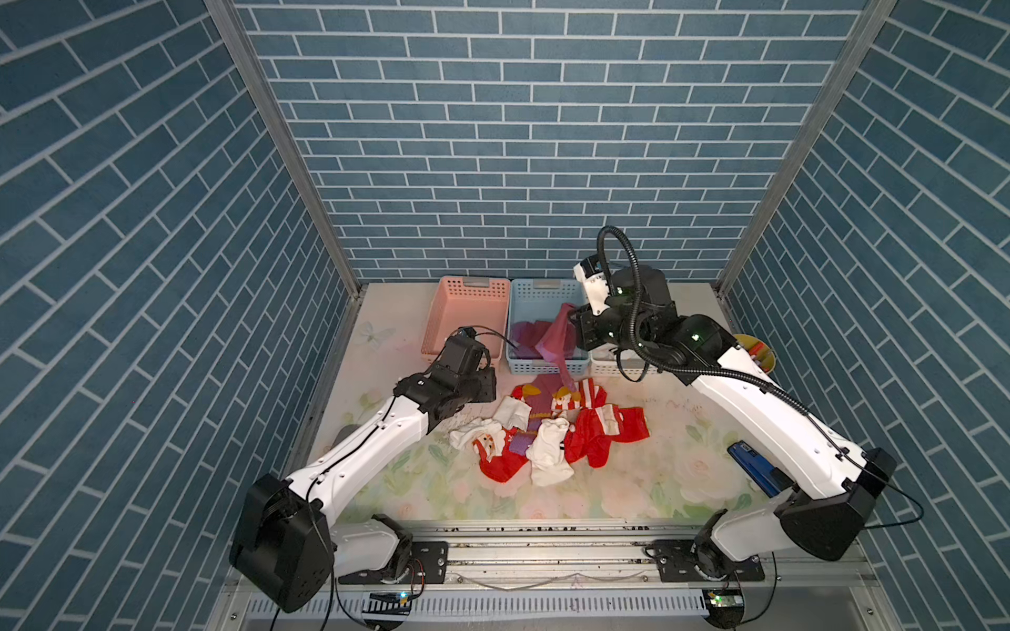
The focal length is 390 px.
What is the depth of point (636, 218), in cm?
108.8
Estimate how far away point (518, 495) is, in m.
0.84
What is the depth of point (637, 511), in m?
0.82
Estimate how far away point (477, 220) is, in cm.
107.7
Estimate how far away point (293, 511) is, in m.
0.45
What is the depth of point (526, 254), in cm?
116.8
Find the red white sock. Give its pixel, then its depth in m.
(593, 432), 0.894 m
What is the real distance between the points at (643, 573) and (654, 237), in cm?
83.7
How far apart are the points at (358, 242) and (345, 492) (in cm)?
85.4
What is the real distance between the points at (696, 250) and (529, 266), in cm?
50.7
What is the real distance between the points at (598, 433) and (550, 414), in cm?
12.1
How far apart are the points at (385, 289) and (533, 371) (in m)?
0.58
